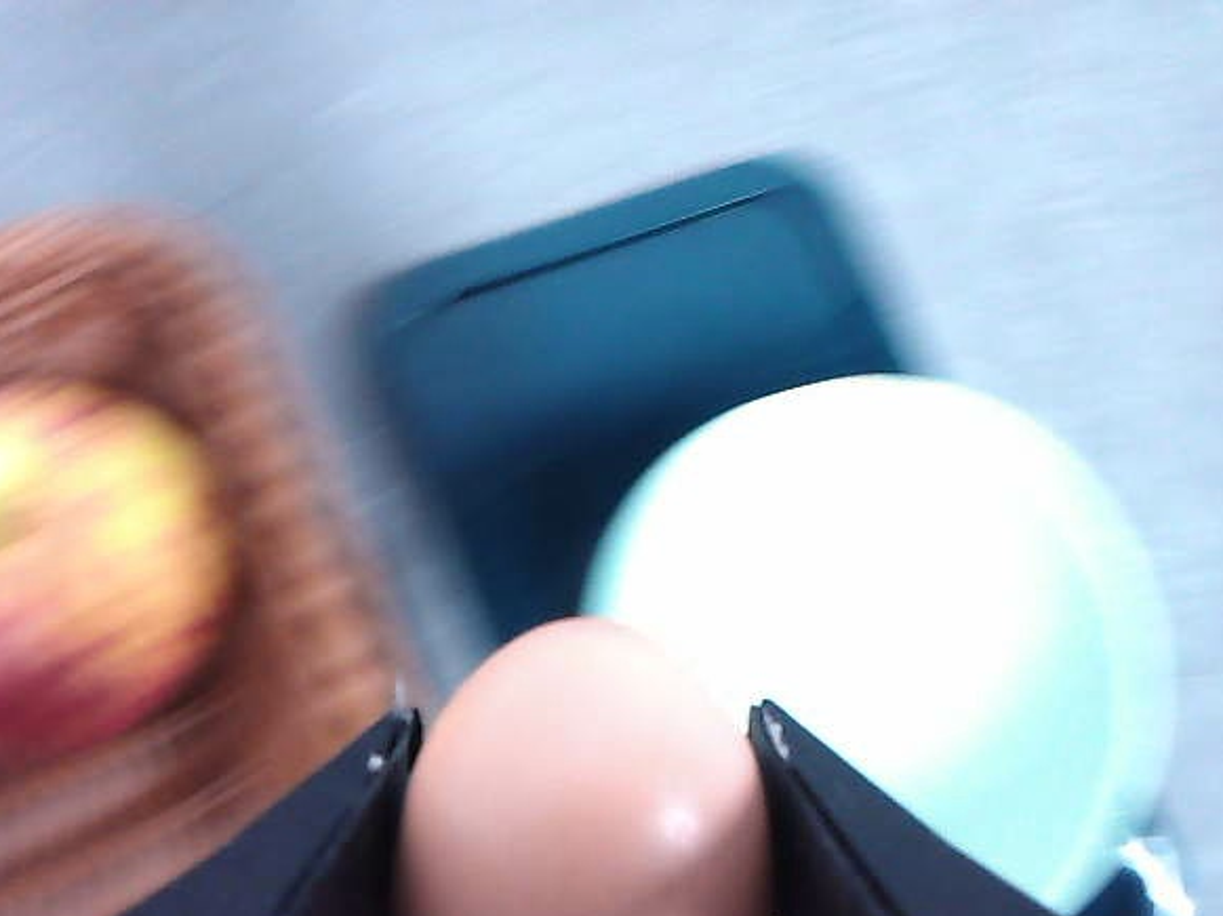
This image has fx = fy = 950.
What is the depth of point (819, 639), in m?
0.278
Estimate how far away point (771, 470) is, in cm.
25.7
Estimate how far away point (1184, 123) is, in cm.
36.7
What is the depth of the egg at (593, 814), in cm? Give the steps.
True size ≈ 3.9 cm
Edge pixels: (405, 814), (765, 814)
Size in the image = 765 − 405 = 360 px
Distance from the camera = focal length × true size ÷ size in the image = 950 × 3.9 ÷ 360 = 10.3 cm
